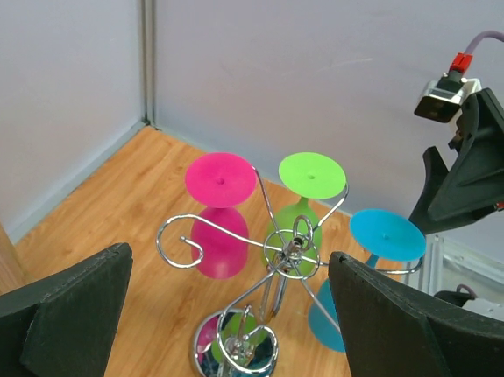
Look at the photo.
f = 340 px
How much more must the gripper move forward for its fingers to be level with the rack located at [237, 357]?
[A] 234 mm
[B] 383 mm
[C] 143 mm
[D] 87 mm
D
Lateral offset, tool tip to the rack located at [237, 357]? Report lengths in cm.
Right 1.2 cm.
